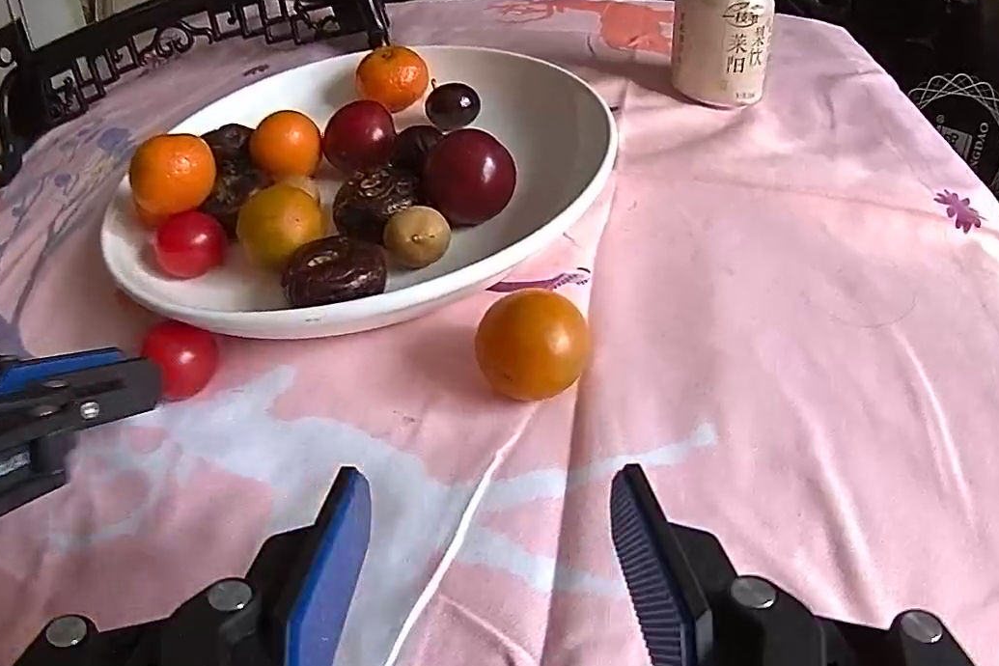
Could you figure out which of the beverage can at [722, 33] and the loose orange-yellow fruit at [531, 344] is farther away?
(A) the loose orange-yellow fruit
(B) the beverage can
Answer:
B
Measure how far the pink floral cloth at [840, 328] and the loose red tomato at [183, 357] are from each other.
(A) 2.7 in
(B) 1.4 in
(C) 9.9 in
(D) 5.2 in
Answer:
C
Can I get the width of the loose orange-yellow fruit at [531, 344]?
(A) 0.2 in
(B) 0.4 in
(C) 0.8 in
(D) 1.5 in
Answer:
D
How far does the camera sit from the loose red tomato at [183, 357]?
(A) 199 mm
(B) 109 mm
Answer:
A
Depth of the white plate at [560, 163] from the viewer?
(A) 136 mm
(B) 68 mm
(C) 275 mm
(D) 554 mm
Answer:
C
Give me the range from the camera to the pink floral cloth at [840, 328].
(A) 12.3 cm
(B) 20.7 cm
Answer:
B
